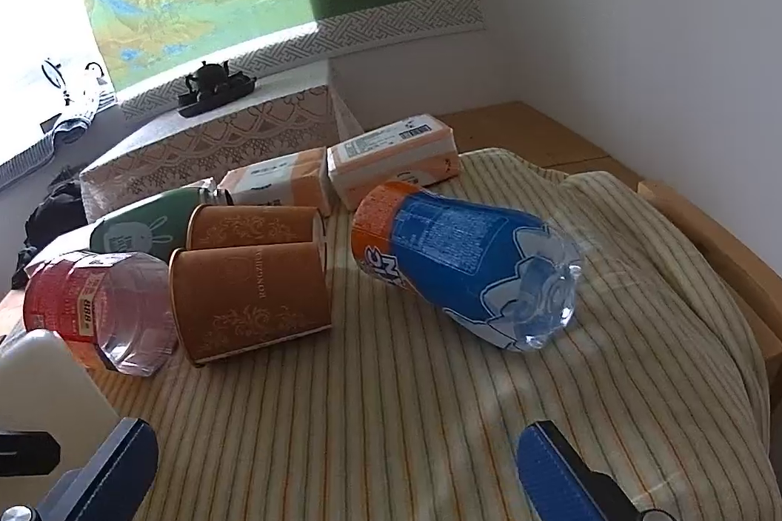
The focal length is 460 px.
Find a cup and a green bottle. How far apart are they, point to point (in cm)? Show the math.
Cup: pixel (241, 299), depth ≈ 24.3 cm
Green bottle: pixel (154, 226), depth ≈ 34.3 cm
Difference in the image plane ≈ 11.0 cm
Depth difference = 34.3 - 24.3 = 10.0 cm
Total distance = sqrt(difference in the image plane^2 + depth difference^2) = sqrt(11.0^2 + 10.0^2) = 14.9 cm
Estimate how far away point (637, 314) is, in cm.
20.6
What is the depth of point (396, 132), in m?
0.41
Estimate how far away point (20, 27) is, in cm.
184.5
